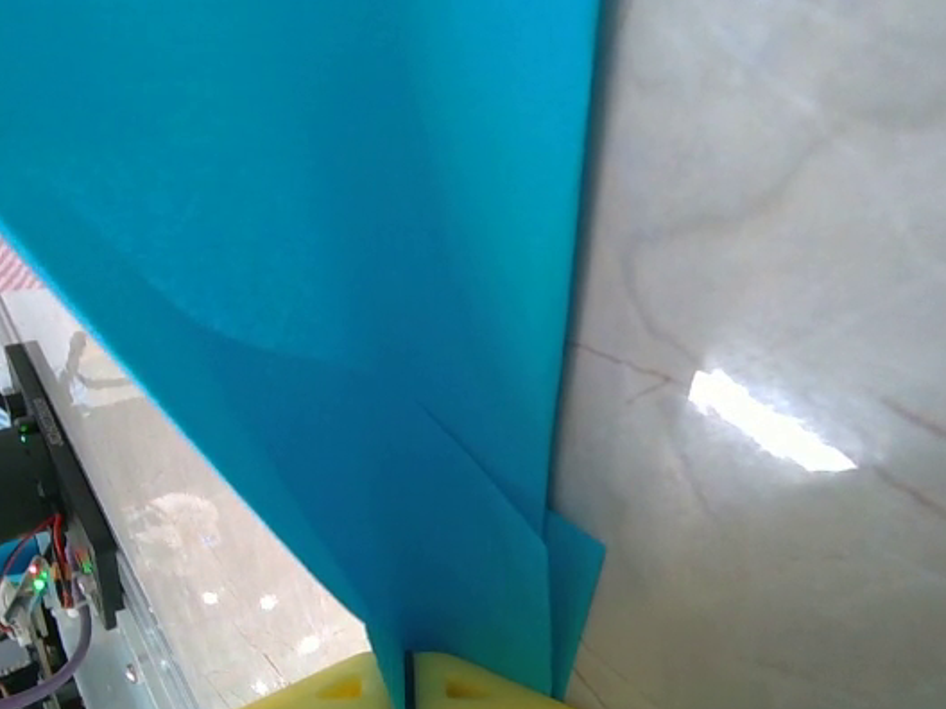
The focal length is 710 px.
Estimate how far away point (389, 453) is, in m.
0.07
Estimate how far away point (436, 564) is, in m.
0.08
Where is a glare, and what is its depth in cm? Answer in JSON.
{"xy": [713, 392], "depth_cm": 5.2}
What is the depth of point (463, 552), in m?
0.07
